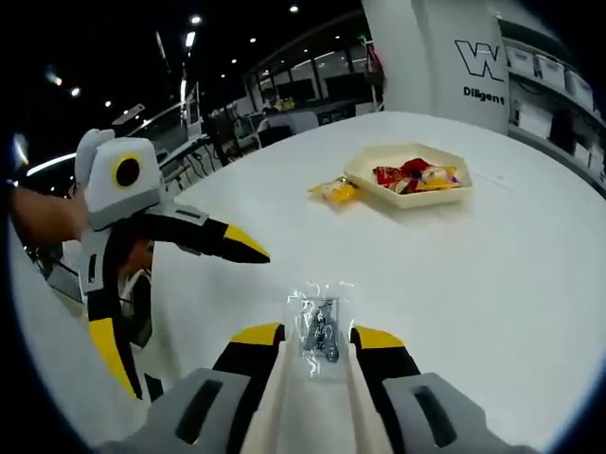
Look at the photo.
The surface at 476,245 is how far from the surface at 321,357? Reply in plain English.
Straight-line distance, the surface at 321,357 to the surface at 476,245: 20.3 centimeters.
The surface at 297,129 is how far from the surface at 453,140? Reply in plain English.
Straight-line distance, the surface at 453,140 to the surface at 297,129: 223.7 centimeters.
The surface at 454,196 is how far from the surface at 358,218? Reply in plain English.
Straight-line distance, the surface at 358,218 to the surface at 454,196: 13.6 centimeters.
Does the surface at 454,196 sit beyond the 40 centimeters mark from the camera? Answer yes or no.
No
What distance separates the surface at 476,245 from the camera? Answer in a sentence.
The surface at 476,245 is at a depth of 17.4 centimeters.
